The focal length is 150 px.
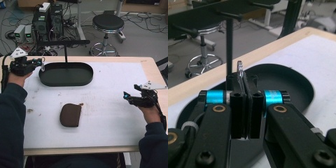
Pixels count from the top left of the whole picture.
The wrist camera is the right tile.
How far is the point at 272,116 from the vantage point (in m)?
0.071

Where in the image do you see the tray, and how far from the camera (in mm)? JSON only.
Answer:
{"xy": [302, 87], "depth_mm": 368}

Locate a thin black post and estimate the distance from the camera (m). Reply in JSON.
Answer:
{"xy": [229, 45], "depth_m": 0.253}

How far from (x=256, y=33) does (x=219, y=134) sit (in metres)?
2.240

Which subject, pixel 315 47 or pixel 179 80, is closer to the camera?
pixel 315 47

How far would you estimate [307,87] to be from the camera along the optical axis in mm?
354

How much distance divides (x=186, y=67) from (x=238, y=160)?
4.209ft

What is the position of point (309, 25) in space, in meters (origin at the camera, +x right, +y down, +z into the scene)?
(0.700, -0.724, 2.015)

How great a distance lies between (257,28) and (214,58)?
1053 mm

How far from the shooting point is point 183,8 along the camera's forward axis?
1554 millimetres

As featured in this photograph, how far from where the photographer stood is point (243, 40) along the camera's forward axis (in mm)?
1973

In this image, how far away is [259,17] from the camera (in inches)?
102.35

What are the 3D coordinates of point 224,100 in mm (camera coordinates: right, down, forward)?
(-16, 9, 86)

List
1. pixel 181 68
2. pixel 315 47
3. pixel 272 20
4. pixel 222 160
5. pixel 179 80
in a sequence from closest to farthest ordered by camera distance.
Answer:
pixel 222 160, pixel 315 47, pixel 179 80, pixel 181 68, pixel 272 20

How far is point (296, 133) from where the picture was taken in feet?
0.199

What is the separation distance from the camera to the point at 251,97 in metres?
0.082

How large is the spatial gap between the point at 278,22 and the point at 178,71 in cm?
184.0

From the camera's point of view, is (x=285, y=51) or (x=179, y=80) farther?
(x=179, y=80)

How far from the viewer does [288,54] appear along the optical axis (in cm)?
49.8
